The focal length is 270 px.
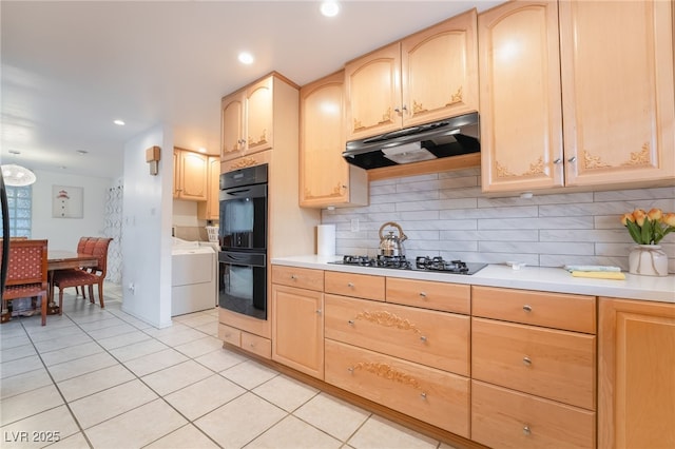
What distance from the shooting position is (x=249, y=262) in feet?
7.34

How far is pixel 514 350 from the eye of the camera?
1.22m

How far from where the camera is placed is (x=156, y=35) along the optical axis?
1.80m

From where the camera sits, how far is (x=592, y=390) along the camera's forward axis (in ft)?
3.53

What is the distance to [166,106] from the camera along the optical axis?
2820mm

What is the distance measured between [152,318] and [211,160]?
2498mm

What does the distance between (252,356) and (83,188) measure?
22.6ft

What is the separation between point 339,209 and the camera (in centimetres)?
255

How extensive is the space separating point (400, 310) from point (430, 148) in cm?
106

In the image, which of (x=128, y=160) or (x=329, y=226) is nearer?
(x=329, y=226)

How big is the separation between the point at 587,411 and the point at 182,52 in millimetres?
3048

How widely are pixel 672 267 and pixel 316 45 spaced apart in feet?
7.94

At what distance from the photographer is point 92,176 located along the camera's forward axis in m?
6.43

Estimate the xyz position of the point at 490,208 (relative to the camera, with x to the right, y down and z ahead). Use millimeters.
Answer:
(1039, -111, 1835)

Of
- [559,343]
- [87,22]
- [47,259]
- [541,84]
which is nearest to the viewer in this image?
[559,343]

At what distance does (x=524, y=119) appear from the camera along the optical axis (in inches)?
57.6

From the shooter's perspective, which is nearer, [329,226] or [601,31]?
[601,31]

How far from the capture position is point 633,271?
1361 millimetres

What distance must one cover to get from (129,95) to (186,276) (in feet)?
7.17

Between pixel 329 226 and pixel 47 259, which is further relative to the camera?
pixel 47 259

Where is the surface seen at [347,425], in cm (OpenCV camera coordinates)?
(6, 115, 155)

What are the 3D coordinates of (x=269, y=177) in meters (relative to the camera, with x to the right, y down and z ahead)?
(-0.55, -0.38, 2.18)

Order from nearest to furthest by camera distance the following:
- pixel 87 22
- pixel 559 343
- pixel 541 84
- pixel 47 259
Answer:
pixel 559 343
pixel 541 84
pixel 87 22
pixel 47 259
